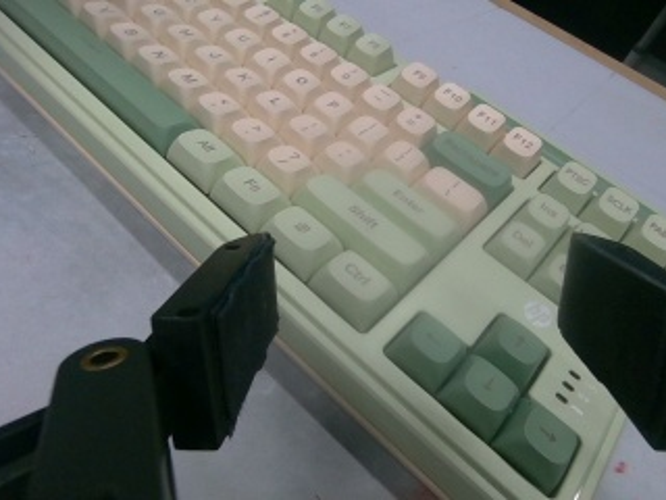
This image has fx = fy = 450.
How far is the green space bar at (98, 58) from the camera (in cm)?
17.4
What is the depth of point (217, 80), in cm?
18.3
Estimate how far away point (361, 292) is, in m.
0.132
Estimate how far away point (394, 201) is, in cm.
15.8
